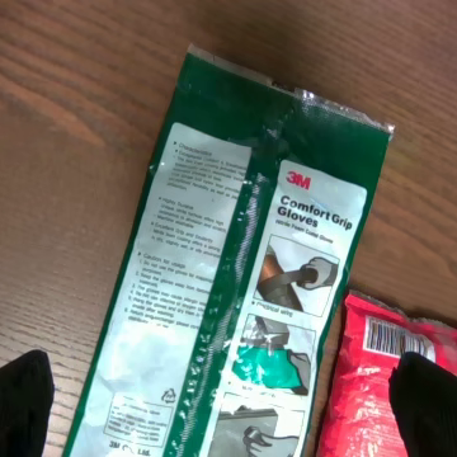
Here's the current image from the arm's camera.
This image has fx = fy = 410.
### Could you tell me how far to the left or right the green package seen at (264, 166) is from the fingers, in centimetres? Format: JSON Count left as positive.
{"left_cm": -2.8}

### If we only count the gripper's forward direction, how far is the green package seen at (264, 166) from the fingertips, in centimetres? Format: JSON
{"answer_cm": 16.8}

